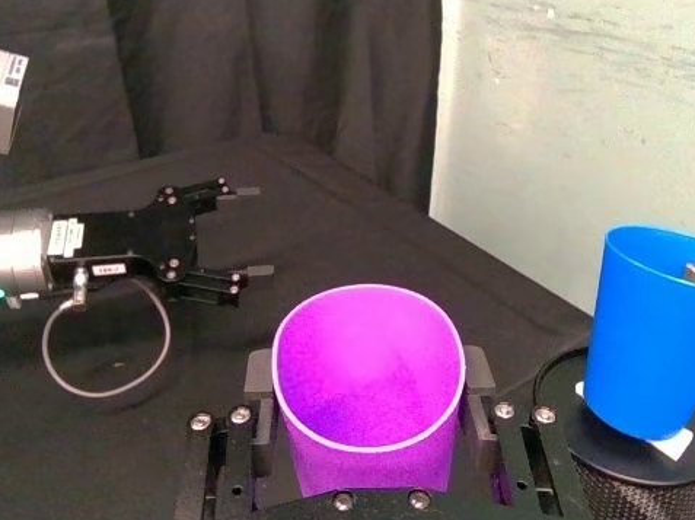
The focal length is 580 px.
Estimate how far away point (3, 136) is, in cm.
29.7
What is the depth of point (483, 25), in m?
0.89
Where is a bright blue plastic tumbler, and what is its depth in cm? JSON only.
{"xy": [666, 328], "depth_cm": 22.9}
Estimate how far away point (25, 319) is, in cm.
51.0
